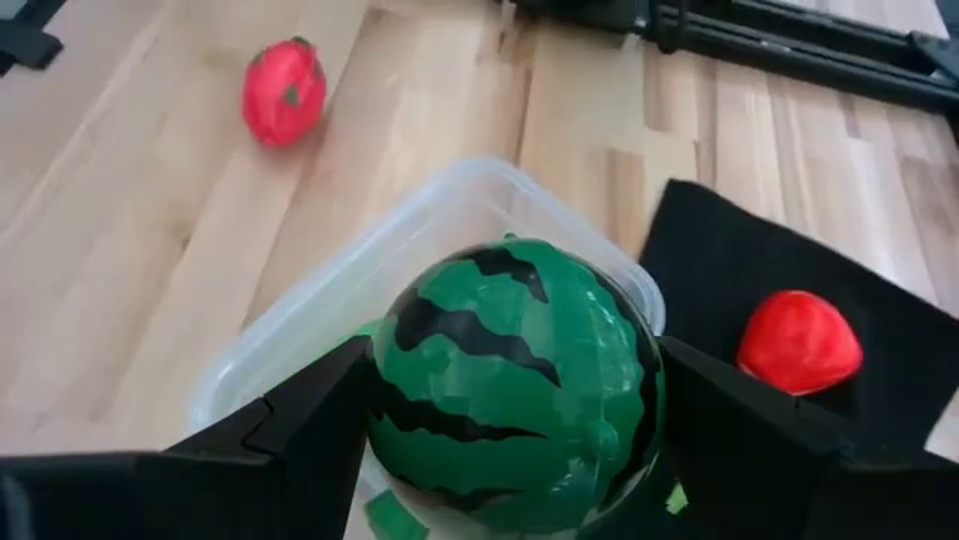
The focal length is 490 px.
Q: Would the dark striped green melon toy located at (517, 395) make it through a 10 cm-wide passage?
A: Yes.
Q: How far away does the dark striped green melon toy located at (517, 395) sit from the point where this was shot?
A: 8 cm.
